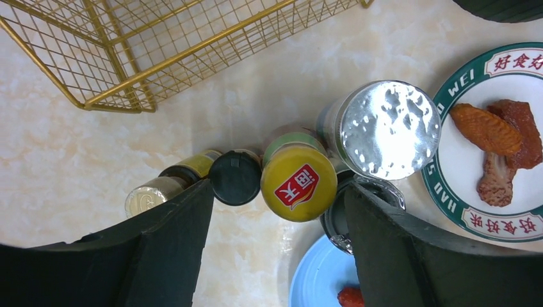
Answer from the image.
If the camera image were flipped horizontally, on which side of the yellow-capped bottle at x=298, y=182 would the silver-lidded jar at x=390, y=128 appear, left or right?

left

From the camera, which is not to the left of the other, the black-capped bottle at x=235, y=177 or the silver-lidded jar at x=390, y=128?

the silver-lidded jar

